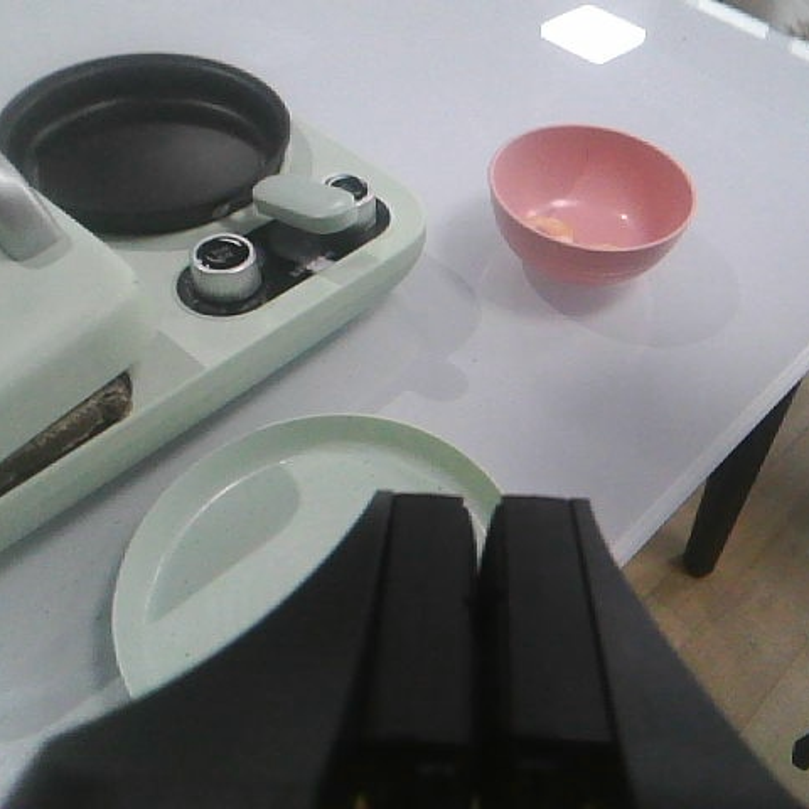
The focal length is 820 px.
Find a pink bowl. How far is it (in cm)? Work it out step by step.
Pixel: (592, 203)
Opposite edges: (492, 204), (693, 204)
Apparent size = 693 - 492 = 201 px
Actual size ≈ 13.5 cm
Distance from the camera = focal length × actual size / apparent size = 820 × 13.5 / 201 = 55.1 cm
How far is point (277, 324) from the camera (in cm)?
42.8
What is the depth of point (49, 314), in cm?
33.8
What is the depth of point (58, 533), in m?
0.401
